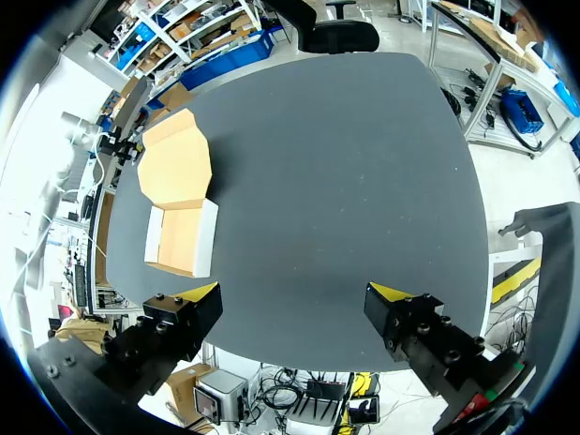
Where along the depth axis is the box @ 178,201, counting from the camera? 37.3cm.
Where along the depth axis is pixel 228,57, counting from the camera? 163.1cm.
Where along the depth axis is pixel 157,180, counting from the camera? 37.7cm.
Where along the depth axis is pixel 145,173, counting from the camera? 38.3cm.
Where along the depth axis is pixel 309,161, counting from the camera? 32.8cm.
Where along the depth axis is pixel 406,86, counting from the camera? 29.8cm.
